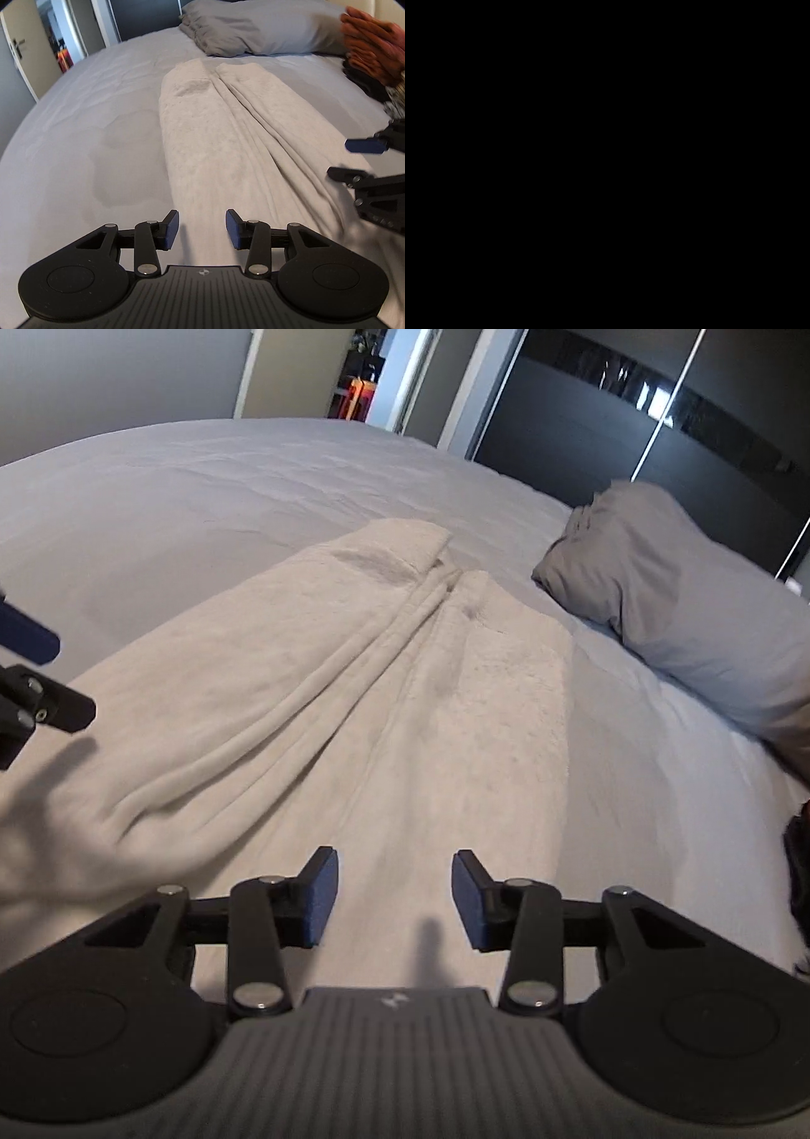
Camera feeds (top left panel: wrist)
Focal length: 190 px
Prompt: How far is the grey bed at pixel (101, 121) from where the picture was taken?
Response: 37.1 cm

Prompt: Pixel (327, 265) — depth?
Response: 5.4 cm

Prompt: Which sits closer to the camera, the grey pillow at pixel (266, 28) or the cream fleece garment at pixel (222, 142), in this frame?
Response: the cream fleece garment

